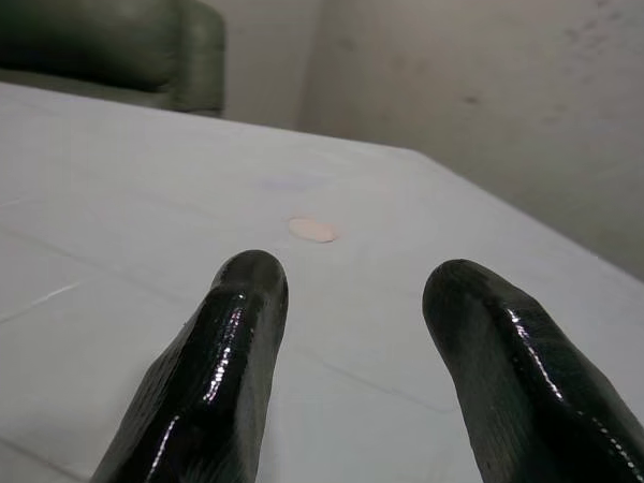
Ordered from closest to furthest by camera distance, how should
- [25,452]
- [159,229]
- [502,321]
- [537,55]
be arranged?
[502,321], [25,452], [159,229], [537,55]

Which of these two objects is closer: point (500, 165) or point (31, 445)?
point (31, 445)

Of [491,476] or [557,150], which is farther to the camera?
[557,150]

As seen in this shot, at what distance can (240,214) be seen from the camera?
39.7 centimetres

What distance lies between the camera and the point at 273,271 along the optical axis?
0.093 meters

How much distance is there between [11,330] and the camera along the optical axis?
21.3 cm

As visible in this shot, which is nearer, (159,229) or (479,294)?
(479,294)

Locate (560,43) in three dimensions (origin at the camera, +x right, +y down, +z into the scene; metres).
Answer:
(0.458, -0.379, 0.824)

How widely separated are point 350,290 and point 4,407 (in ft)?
0.690

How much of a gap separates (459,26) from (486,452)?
3.463 feet

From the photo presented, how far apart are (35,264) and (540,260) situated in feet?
1.521

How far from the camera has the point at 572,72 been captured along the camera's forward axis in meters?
0.824

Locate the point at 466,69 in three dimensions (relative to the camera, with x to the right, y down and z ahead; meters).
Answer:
(0.313, -0.373, 0.938)

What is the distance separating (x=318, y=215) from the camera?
43.6 centimetres

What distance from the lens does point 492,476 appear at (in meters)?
0.072

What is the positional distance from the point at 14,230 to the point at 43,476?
0.191 m

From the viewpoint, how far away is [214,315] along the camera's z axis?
70mm

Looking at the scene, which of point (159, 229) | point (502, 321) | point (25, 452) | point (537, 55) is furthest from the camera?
point (537, 55)

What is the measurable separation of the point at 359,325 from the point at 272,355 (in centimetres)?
20.5

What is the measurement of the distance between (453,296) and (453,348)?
1.1 cm

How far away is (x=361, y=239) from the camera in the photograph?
40.6 centimetres

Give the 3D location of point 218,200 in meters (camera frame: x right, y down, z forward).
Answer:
(-0.097, -0.039, 0.412)

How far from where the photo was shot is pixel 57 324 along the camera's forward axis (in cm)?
22.4
